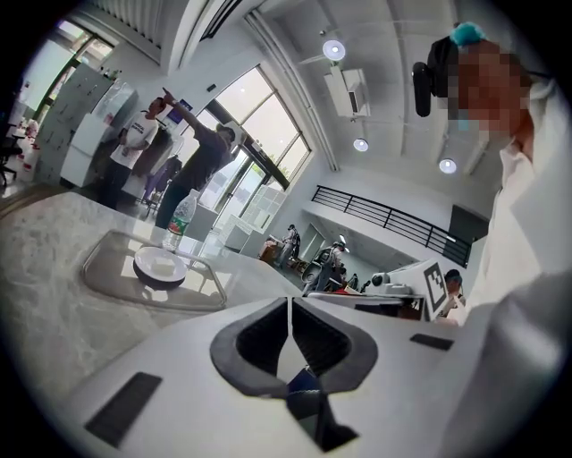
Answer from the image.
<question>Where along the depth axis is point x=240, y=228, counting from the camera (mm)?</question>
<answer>I'd say 3011 mm.</answer>
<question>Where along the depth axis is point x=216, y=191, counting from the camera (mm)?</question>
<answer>I'd say 3181 mm.</answer>
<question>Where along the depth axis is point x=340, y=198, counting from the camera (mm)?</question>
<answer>I'd say 5038 mm.</answer>
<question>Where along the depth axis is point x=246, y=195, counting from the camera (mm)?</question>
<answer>I'd say 3807 mm.</answer>
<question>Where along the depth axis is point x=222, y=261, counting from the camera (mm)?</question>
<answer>I'd say 585 mm.</answer>
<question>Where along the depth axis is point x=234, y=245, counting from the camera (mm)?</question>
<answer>I'd say 3061 mm.</answer>
